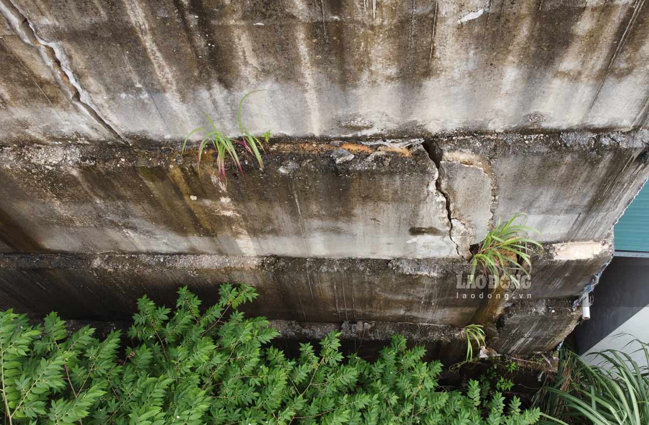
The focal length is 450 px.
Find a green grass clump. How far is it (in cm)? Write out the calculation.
Pixel: (228, 145)
Edge pixels: (180, 154), (270, 135)
Apparent span = √((270 − 180)² + (154 − 135)²) = 92 px
Real span ≈ 65.4 cm
Distance from the camera = focal length × real span / apparent span = 450 × 65.4 / 92 = 319.9 cm
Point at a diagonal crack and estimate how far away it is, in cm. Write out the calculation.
Pixel: (438, 185)
Edge pixels: (430, 144), (460, 257)
Apparent span = √((460 − 430)² + (257 − 144)²) = 117 px
Real span ≈ 84.4 cm
Distance from the camera = focal length × real span / apparent span = 450 × 84.4 / 117 = 324.6 cm
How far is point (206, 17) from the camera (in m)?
2.57
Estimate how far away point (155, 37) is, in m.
2.67
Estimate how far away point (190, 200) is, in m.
3.54
